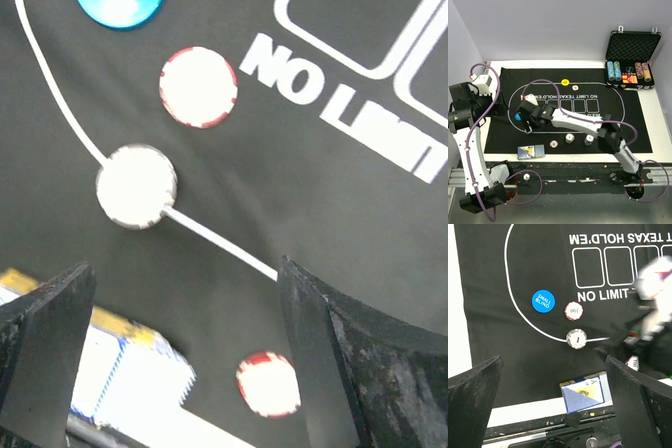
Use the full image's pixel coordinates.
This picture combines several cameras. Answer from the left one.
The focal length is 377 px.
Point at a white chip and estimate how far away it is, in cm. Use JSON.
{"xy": [136, 186], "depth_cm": 20.5}
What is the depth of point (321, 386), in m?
0.10
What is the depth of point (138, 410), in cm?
24.4
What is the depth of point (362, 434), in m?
0.08
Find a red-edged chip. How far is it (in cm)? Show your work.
Pixel: (199, 87)
Edges: (198, 47), (198, 127)
Size in pixels = 127 - 47 = 80 px
Real size ≈ 4.2 cm
Distance from the camera = focal length × real size / size in pixels = 377 × 4.2 / 80 = 19.8 cm
